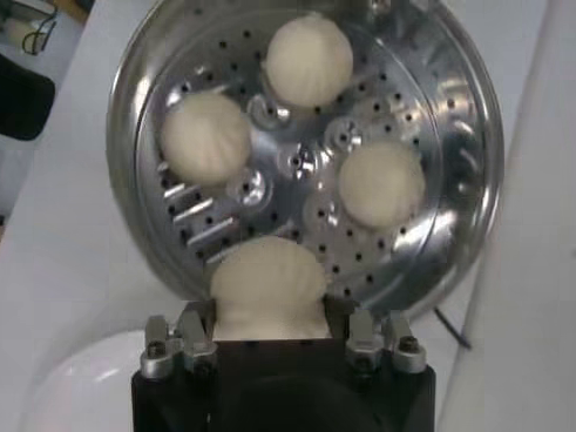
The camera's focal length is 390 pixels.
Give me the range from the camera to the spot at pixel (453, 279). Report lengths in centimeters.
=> 28.6
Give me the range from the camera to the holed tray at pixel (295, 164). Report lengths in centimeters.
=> 35.1
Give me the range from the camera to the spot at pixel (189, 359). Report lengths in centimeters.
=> 14.5
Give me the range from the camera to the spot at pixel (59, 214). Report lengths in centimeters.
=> 44.6
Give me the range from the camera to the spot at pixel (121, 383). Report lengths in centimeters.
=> 43.4
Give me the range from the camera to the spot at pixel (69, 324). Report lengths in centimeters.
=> 43.7
